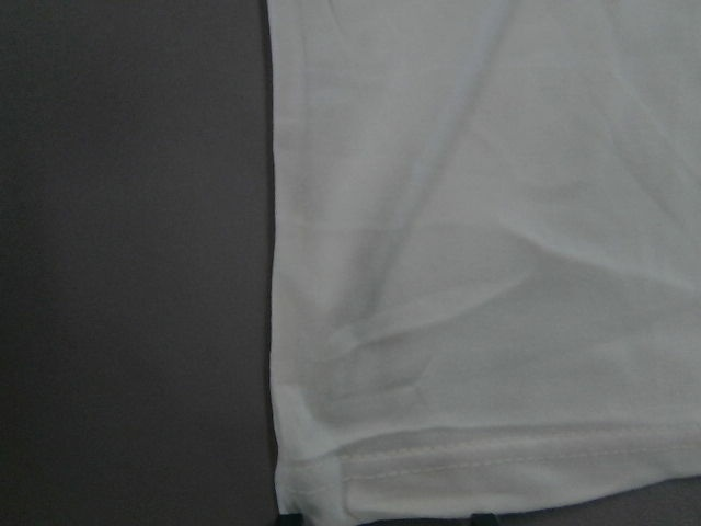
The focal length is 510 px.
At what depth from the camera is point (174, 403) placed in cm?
14.9

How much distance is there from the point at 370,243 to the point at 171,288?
0.061m

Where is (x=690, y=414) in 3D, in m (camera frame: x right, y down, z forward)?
(0.112, 0.049, 0.167)

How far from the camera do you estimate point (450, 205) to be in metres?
0.161

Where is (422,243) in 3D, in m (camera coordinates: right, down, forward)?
(0.022, -0.007, 0.159)

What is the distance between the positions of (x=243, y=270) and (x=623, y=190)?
0.126 meters

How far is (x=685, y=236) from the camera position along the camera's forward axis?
0.558ft

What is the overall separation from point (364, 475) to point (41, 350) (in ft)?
0.330

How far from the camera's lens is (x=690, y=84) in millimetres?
172

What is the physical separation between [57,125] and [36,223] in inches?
1.14

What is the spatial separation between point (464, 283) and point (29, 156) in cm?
13.5

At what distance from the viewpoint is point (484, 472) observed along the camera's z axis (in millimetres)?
158

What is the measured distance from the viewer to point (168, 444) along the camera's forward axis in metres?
0.148

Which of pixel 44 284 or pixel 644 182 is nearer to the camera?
pixel 44 284

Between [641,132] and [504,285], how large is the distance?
71mm

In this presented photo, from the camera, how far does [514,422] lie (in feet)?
0.525

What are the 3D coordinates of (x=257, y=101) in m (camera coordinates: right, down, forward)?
(-0.028, -0.050, 0.155)

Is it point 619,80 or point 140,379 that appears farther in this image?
point 619,80

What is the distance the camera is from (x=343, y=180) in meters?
0.157

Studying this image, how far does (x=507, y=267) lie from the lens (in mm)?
162
